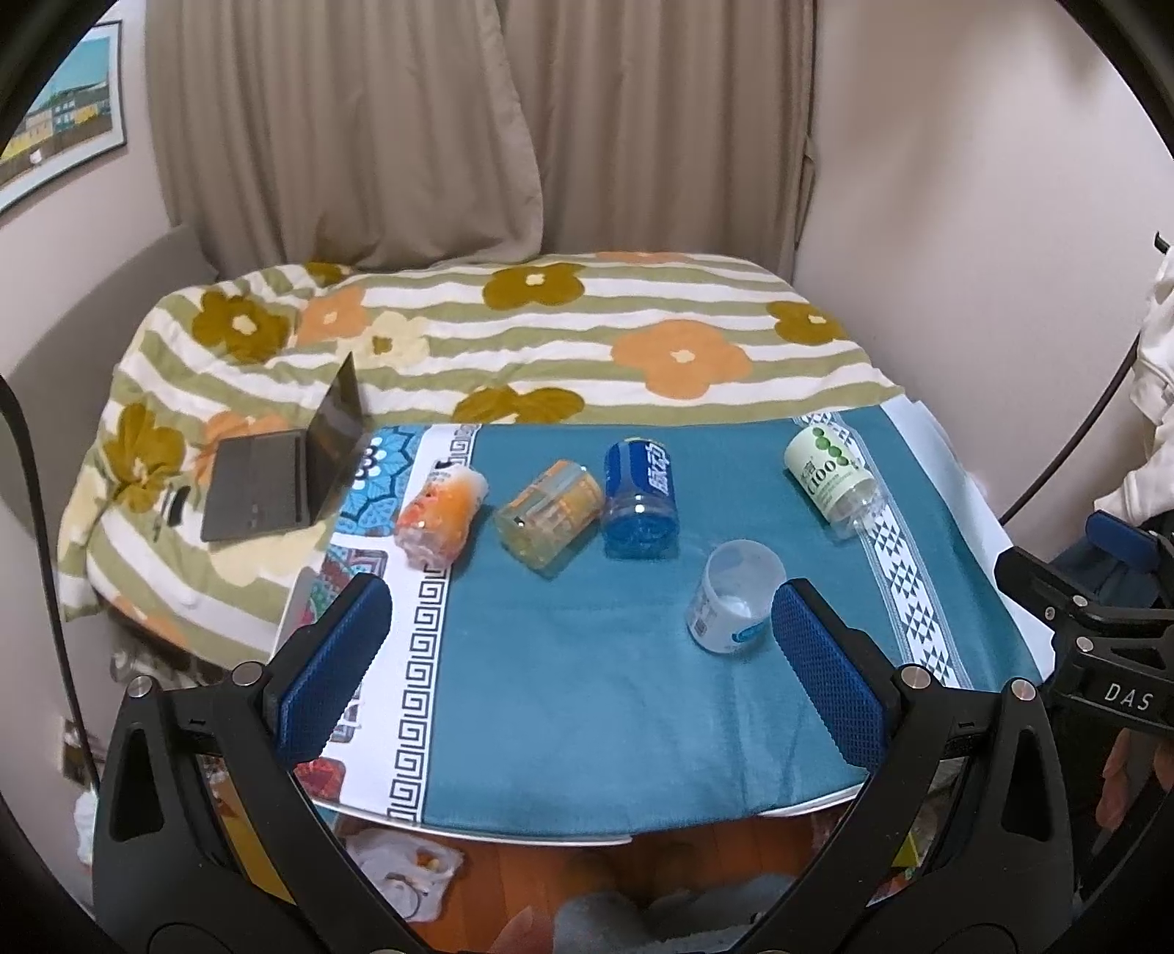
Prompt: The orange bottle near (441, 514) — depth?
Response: Around 353mm.

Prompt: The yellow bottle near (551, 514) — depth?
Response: Around 353mm.

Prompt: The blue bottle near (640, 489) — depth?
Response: Around 360mm.

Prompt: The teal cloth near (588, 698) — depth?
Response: Around 297mm.

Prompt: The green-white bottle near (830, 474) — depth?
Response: Around 381mm.

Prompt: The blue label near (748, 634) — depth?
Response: Around 286mm.

